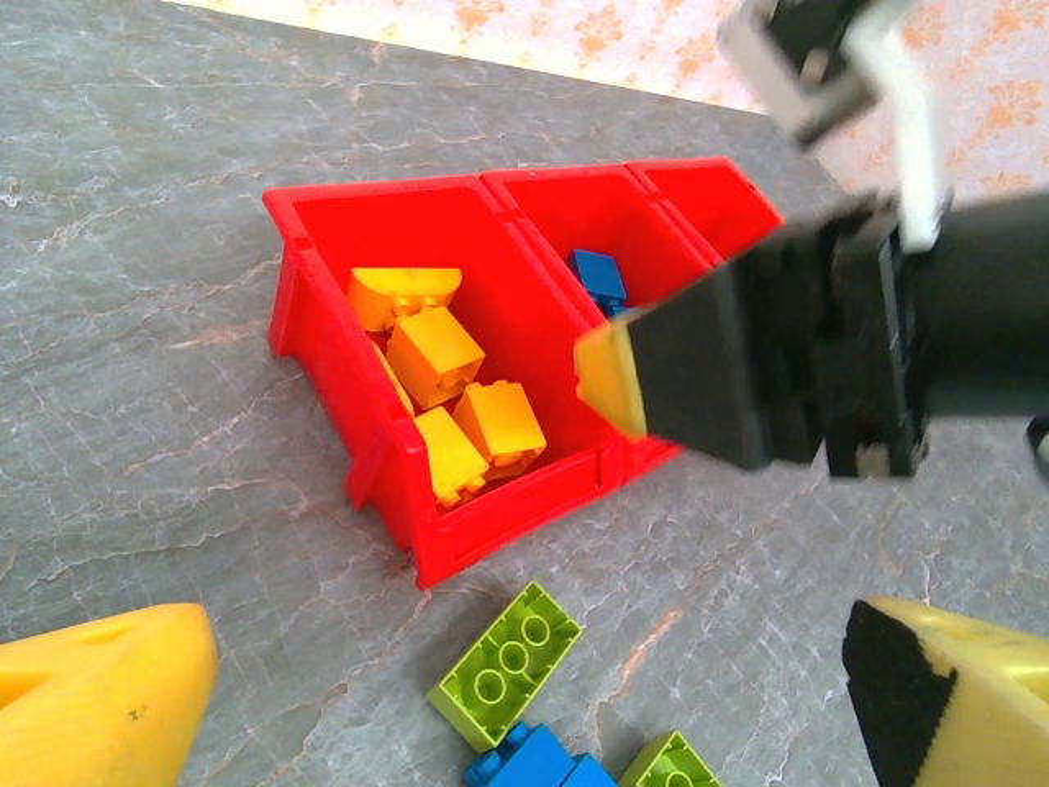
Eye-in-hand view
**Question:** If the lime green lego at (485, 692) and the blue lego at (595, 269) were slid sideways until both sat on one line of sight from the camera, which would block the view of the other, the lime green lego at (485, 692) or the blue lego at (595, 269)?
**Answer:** the lime green lego

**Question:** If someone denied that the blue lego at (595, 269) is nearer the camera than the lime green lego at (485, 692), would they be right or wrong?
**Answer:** right

